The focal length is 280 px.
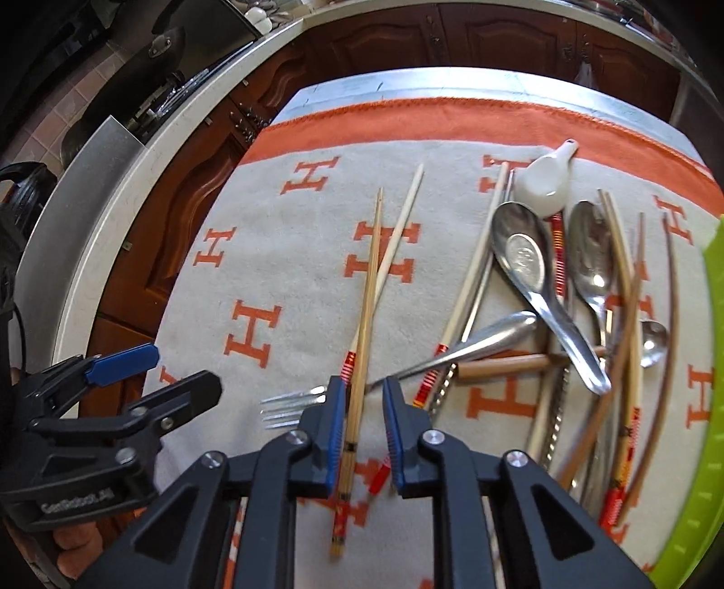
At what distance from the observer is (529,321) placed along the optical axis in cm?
13.3

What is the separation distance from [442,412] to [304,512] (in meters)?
0.105

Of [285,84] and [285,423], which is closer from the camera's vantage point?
[285,423]

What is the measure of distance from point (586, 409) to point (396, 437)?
0.376 ft

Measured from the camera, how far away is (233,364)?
186 mm

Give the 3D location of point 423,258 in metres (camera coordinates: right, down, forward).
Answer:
(0.038, -0.034, 0.168)

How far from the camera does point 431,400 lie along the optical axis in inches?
5.41

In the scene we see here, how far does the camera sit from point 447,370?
0.139 meters

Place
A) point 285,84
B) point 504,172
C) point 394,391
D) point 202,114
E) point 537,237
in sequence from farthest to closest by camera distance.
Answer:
point 285,84 > point 202,114 > point 504,172 > point 537,237 > point 394,391

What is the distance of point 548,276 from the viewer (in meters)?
0.136

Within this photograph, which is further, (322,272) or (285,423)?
(322,272)

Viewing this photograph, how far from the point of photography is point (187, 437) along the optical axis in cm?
17.9

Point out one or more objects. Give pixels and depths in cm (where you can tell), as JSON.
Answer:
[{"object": "frame-cut green tray", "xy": [706, 453]}, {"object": "bamboo chopstick", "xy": [366, 308], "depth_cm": 16.4}]

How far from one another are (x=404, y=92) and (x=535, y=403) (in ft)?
1.120

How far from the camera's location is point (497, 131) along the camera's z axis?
7.39 inches

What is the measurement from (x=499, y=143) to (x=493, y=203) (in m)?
0.076

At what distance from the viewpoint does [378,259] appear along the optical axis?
0.178 metres

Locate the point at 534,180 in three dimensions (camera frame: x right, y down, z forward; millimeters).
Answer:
(118, -90, 148)
